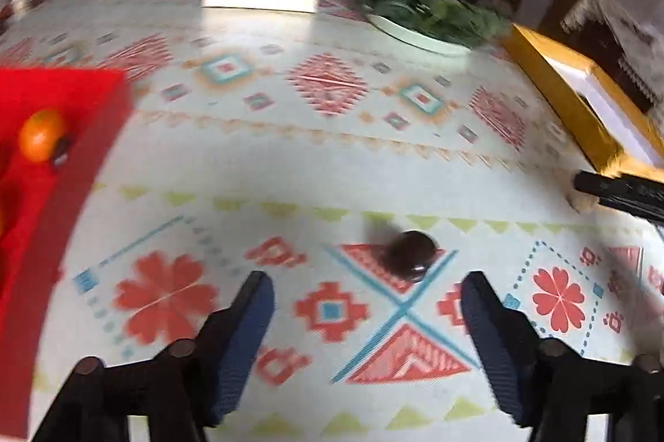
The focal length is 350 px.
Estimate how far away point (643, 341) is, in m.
0.20
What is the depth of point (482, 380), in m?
0.16
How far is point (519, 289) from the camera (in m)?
0.21
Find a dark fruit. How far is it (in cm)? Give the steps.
Position in the image: (410, 254)
Endpoints: (392, 276), (424, 233)
Size in the image = √((424 − 392)² + (276 − 233)²) = 54 px
Actual size ≈ 3.0 cm
Distance from the camera = focal length × actual size ÷ size in the image = 350 × 3.0 ÷ 54 = 19.4 cm
